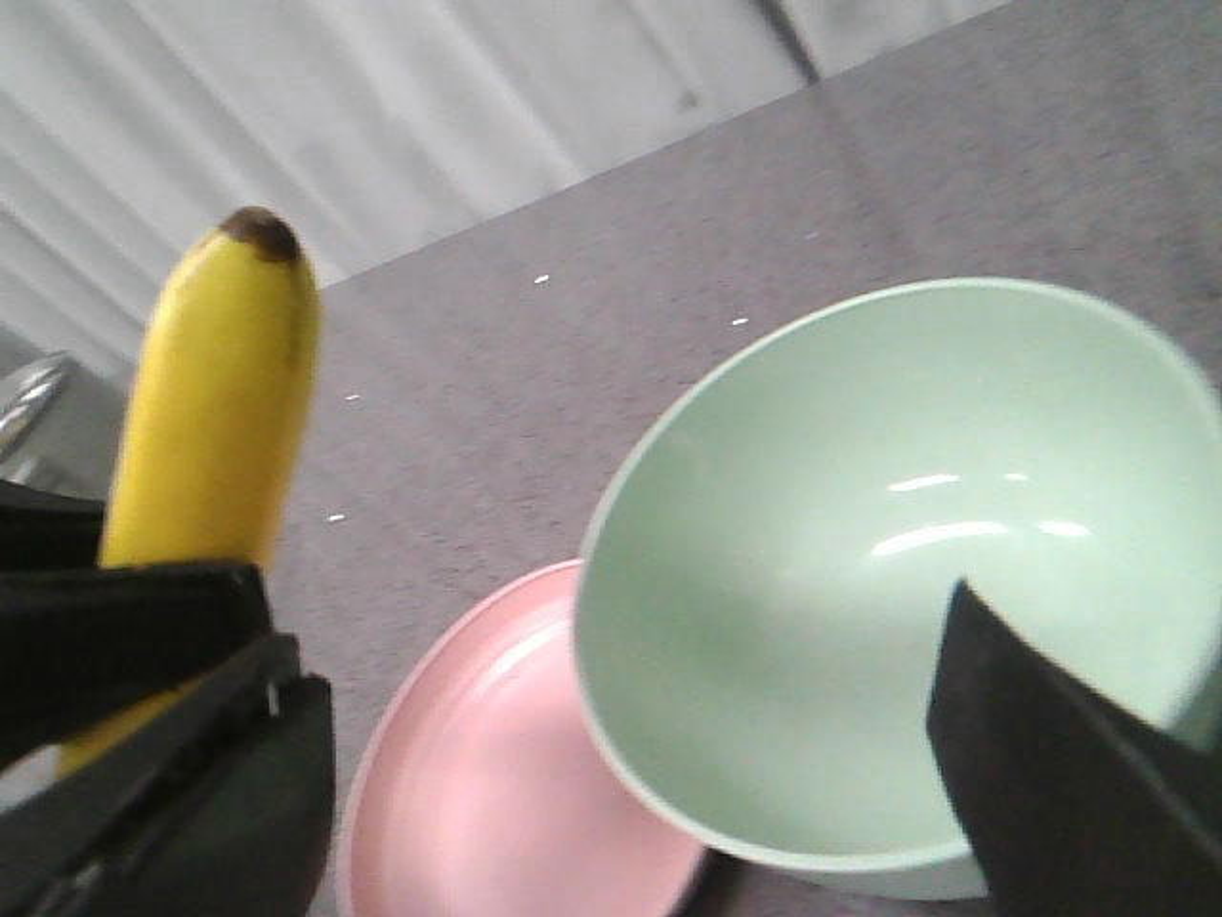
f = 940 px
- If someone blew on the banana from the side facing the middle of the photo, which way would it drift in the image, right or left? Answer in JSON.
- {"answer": "left"}
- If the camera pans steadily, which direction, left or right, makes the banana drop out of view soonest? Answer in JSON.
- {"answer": "right"}
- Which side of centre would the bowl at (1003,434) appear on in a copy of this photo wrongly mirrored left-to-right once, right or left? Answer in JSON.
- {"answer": "left"}
